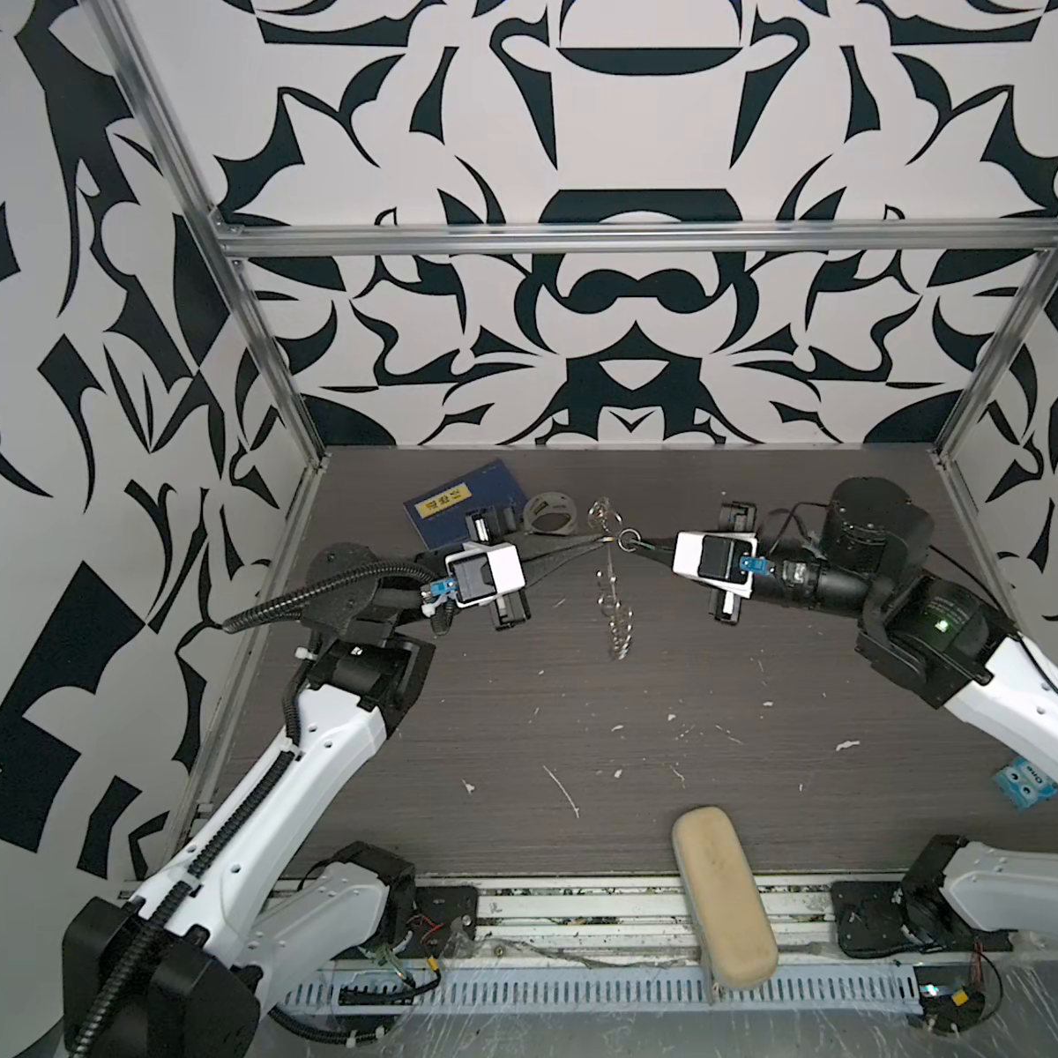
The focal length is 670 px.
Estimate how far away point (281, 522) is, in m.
1.190
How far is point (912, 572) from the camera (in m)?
0.487
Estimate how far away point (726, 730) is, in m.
0.901
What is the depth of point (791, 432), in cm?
124.9
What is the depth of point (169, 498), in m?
0.874
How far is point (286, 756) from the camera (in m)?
0.470
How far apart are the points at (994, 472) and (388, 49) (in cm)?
108.0
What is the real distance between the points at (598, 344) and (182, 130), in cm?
62.1
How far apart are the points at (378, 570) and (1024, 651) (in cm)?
46.1
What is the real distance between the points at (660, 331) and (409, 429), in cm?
50.3
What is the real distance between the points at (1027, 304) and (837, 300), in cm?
28.2
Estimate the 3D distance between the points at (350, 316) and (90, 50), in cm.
41.0
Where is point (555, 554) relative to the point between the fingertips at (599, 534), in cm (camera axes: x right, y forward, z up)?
-3.6, -1.7, -1.5
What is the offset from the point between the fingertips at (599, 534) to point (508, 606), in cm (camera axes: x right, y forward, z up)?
-7.3, -2.5, -5.6
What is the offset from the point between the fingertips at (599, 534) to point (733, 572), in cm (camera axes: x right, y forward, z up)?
9.1, -10.3, -2.3
